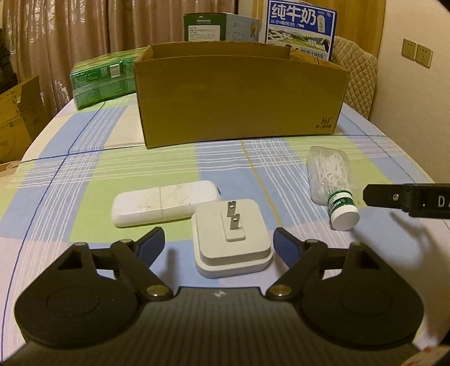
So which one is bigger in real life, the white plug adapter near x=232, y=240 or the cardboard box near x=199, y=90?
Answer:
cardboard box
From the white plug adapter near x=232, y=240, in which camera directions and by how much does the cardboard box near x=199, y=90 lie? Left/right, up/down, forward/back please. Report lengths in mm. No need to be exact.
Answer:
left 36, up 160 and forward 100
